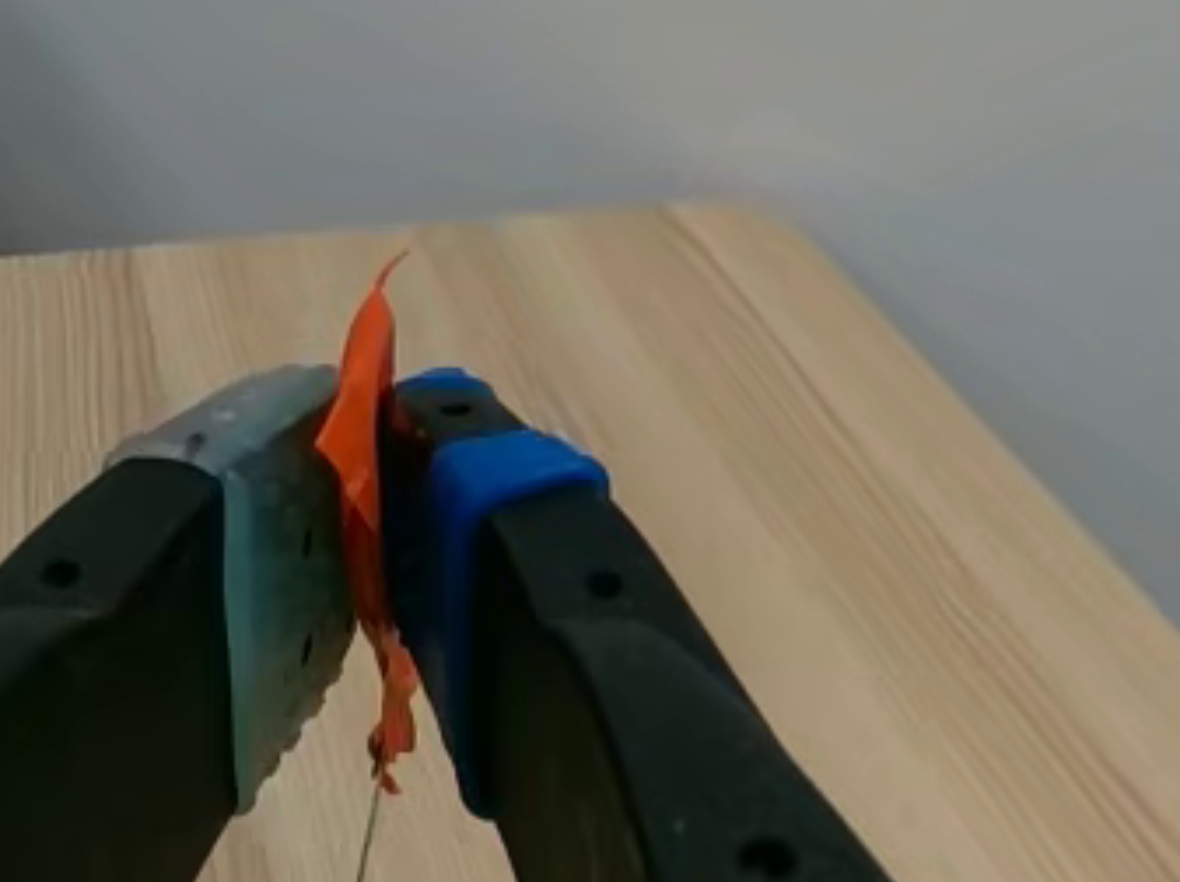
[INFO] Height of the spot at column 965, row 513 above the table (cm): 0.0
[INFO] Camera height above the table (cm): 40.5
